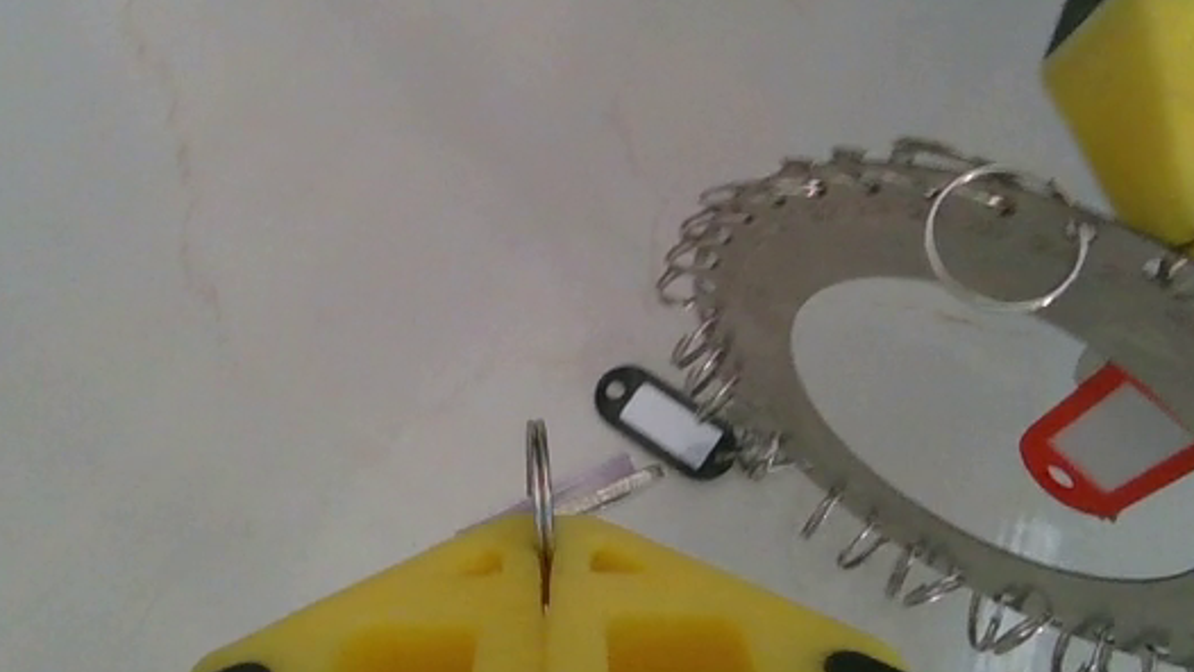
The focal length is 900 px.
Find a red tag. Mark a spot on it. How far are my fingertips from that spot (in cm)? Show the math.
Where the fingertips would meet: pixel (549, 564), depth ≈ 9.4 cm
Red tag: pixel (1111, 448), depth ≈ 16.1 cm
Ahead = object depth - fingertip depth = 16.1 - 9.4 = 6.7 cm
Right of the fingertips ≈ 10.3 cm
Down from the fingertips ≈ 0.4 cm
Total distance = √(ahead² + right² + down²) = √(6.7² + 10.3² + 0.4²) = 12.3 cm
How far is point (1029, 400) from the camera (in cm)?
29.4
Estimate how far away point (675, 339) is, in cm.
30.1
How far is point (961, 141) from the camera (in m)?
0.349
